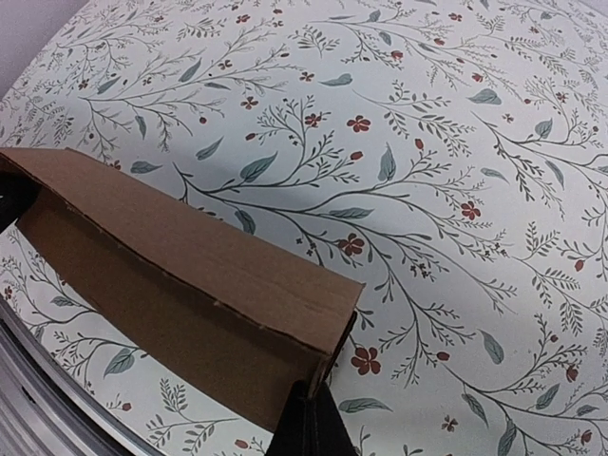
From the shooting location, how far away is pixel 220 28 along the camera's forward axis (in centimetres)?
30.2

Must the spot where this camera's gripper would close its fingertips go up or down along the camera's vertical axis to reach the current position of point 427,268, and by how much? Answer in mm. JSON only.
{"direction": "up", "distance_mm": 26}

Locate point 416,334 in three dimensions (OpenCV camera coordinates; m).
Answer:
(0.068, 0.067, 0.183)

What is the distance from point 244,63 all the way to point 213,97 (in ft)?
0.156

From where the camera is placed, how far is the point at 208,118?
0.256 m

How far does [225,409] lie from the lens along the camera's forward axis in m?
0.179

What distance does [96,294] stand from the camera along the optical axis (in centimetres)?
13.3

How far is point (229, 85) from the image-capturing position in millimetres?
267

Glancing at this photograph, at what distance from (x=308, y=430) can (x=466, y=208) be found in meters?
0.188

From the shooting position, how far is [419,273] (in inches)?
7.72

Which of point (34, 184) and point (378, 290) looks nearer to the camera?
point (34, 184)

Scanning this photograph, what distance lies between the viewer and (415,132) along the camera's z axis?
0.231 meters

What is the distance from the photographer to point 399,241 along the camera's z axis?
0.204 meters

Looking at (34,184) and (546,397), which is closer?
(34,184)

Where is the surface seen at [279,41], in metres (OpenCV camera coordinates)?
(-0.025, -0.181, 0.282)

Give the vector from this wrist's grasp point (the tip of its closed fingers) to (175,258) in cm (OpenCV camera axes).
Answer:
(-4.7, -4.1, 1.6)

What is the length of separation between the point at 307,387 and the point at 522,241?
19.1cm

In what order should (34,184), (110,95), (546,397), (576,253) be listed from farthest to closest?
(110,95) → (576,253) → (546,397) → (34,184)

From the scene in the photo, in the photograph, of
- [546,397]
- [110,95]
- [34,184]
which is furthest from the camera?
[110,95]

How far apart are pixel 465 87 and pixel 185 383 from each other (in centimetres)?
31.9

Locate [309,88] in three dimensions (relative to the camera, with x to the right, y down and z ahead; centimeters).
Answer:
(0.3, -11.5, 25.5)

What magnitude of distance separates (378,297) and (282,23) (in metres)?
0.283

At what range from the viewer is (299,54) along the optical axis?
0.893ft

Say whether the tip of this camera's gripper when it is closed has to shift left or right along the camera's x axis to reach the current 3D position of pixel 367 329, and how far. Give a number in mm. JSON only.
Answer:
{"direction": "right", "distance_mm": 36}

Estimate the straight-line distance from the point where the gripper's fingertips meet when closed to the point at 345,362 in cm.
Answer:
9.6

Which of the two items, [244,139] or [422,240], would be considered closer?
[422,240]

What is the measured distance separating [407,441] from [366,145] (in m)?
0.203
